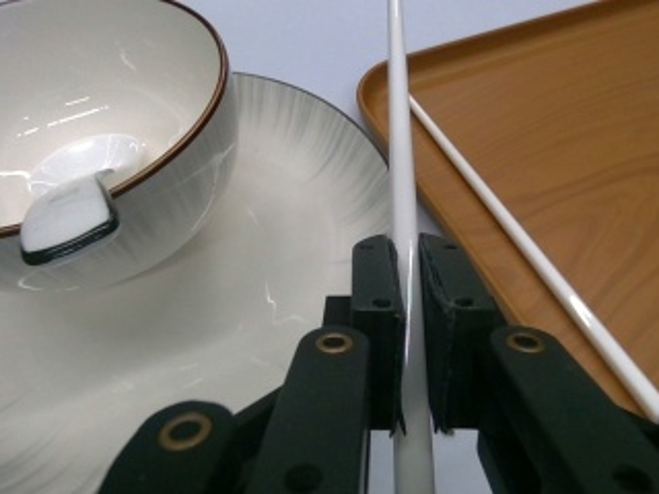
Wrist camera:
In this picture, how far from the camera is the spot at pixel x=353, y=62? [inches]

Its depth is about 10.3 in.

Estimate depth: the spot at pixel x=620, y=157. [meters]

It's about 0.205 m away.

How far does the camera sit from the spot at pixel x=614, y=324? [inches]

Around 6.2 in.

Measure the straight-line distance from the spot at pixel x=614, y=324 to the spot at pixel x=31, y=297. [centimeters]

Roughly 21.6 cm in a straight line.

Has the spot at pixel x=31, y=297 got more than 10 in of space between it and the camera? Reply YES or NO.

NO

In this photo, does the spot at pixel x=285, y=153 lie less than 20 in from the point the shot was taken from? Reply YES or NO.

YES

